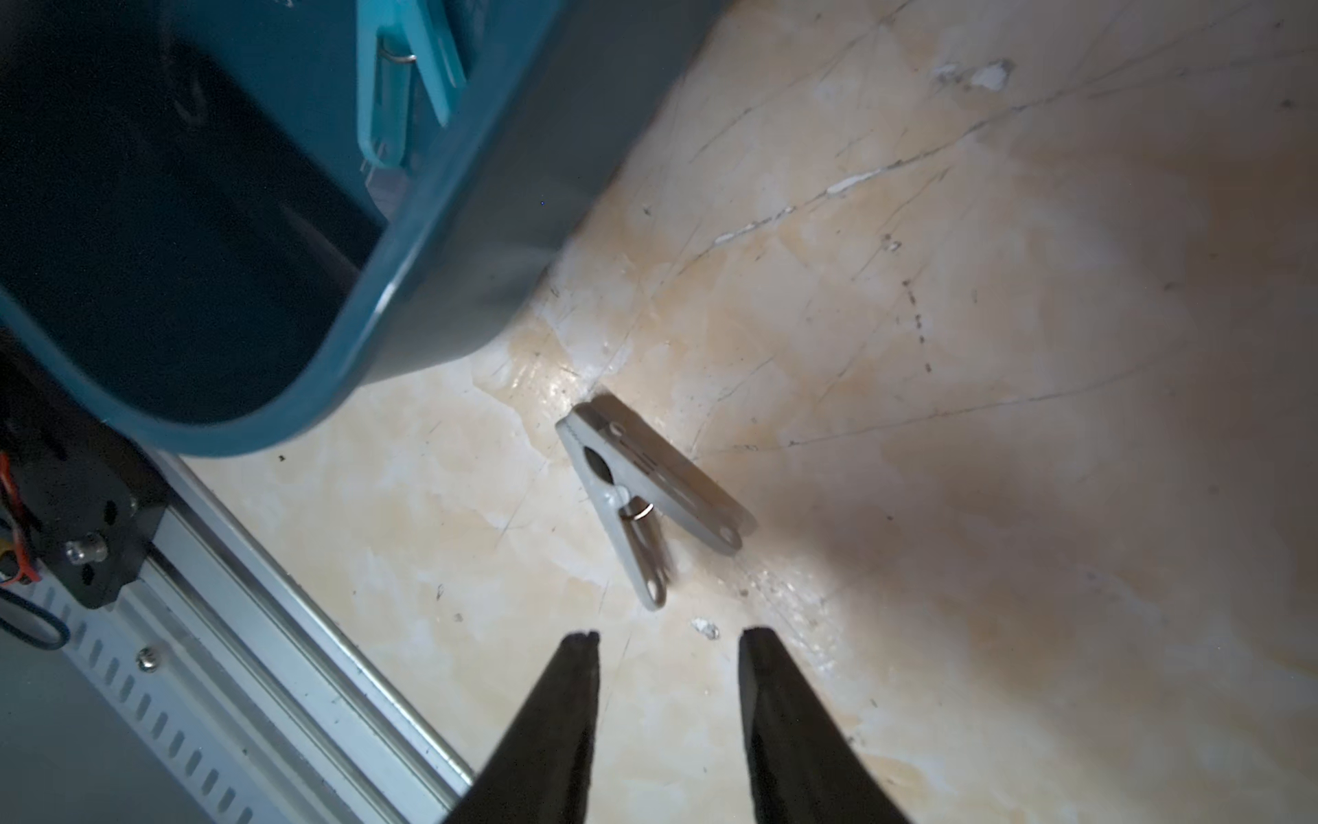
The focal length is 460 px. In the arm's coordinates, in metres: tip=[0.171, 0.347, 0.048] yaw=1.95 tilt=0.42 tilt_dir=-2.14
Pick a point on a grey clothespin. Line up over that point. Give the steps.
Grey clothespin: at (633, 487)
Where the gripper would land: (713, 582)
Offset right in the image ≈ -0.019 m
Offset up in the image ≈ 0.029 m
Image right, in the arm's axes = (cos(yaw), sin(yaw)) = (cos(1.95), sin(1.95)) = (-0.370, 0.929)
Image up, in the arm's axes = (-sin(yaw), cos(yaw)) = (-0.929, -0.370)
Move = offset right · image right + offset up · image up = -0.019 · (-0.370, 0.929) + 0.029 · (-0.929, -0.370) = (-0.020, -0.028) m
New position = tip + move = (0.171, 0.347) + (-0.020, -0.028) = (0.151, 0.319) m
Length of the move = √((-0.020)² + (-0.028)²) = 0.034 m
Lined up to begin with (within 0.02 m)? 0.034 ≥ 0.02, so no
